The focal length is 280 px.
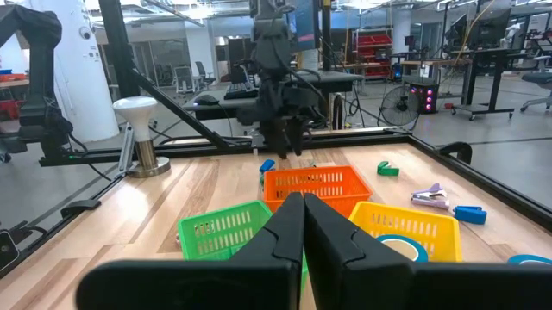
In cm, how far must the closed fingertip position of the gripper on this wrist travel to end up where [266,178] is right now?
34.7

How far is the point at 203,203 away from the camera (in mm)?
508

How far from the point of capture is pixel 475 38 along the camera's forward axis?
3419 millimetres

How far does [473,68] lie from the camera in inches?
136.07

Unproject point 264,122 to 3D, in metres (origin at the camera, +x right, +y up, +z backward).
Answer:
(-0.023, 0.063, -0.521)

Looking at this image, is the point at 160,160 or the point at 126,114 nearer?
the point at 126,114

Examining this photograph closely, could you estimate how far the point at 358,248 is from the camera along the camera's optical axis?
63 millimetres

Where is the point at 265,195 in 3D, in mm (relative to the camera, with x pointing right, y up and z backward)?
(-17, -55, -402)

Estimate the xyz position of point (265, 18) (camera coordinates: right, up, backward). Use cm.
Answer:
(-2.3, 27.3, -55.0)

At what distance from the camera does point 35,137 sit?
0.646 meters

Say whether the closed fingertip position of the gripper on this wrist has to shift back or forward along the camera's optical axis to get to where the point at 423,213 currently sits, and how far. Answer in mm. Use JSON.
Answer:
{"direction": "forward", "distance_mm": 223}

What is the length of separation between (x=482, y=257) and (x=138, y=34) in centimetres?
456.6

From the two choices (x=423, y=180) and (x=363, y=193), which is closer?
(x=363, y=193)

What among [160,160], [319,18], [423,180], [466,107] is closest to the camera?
[423,180]

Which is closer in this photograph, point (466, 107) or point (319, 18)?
point (319, 18)

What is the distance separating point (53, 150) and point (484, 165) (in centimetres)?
272.5

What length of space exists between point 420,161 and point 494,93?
3842mm

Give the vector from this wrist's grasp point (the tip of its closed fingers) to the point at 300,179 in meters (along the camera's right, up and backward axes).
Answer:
(0.031, -0.021, -0.379)

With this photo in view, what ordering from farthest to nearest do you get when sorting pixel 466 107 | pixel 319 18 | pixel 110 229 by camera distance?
pixel 466 107
pixel 319 18
pixel 110 229

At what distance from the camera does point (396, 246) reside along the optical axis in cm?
33.2

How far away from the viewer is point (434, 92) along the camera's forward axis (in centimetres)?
359.5

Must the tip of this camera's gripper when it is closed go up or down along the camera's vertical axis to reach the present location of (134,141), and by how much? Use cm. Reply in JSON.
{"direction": "up", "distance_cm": 5.4}

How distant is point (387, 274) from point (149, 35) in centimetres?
462.5

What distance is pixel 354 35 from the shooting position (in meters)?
4.072

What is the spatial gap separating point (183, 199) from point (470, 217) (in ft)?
1.562

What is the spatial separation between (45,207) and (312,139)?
2.241 metres

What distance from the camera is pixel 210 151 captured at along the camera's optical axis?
0.760 meters
